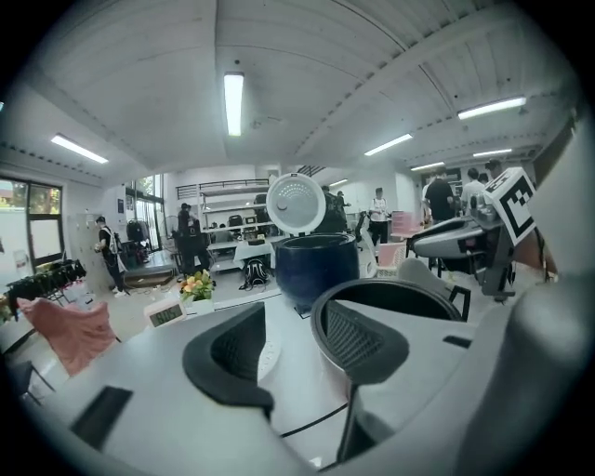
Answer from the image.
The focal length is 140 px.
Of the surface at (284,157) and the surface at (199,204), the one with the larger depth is the surface at (284,157).
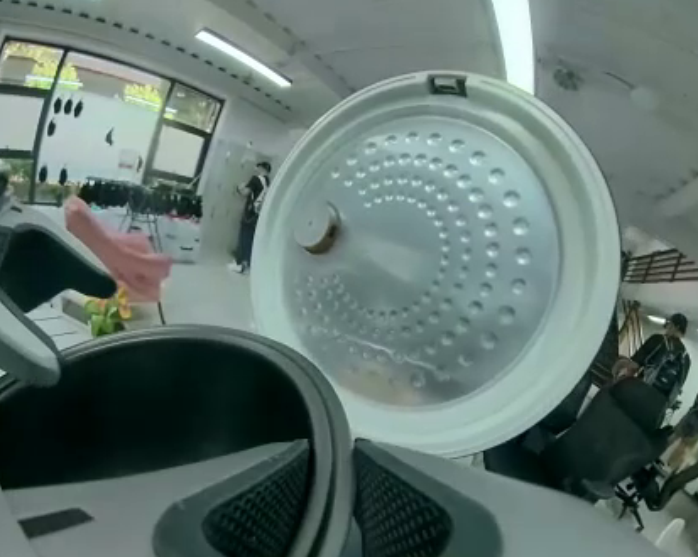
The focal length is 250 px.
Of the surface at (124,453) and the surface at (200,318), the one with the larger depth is the surface at (200,318).
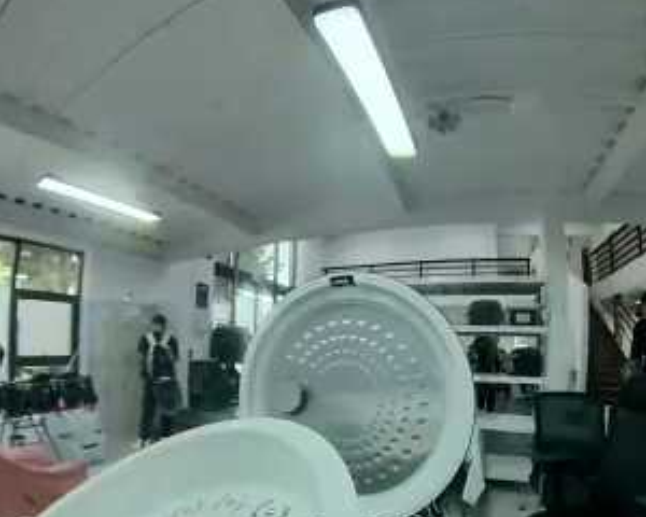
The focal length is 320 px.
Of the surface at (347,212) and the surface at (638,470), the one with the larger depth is the surface at (347,212).
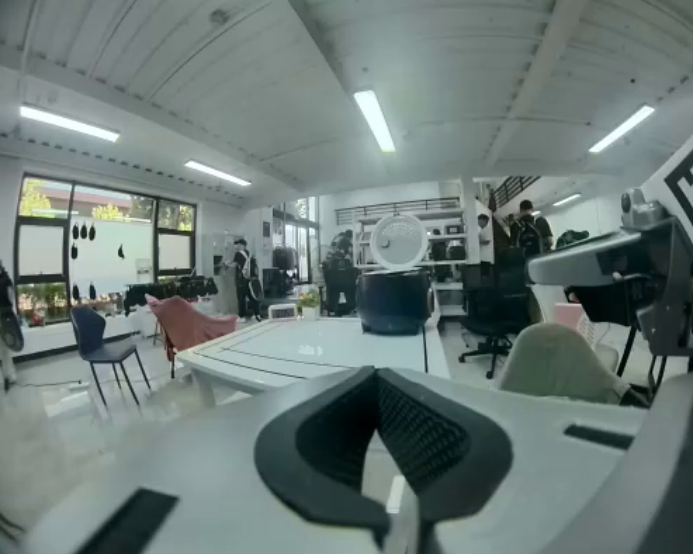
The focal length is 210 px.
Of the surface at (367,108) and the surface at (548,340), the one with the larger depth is the surface at (367,108).
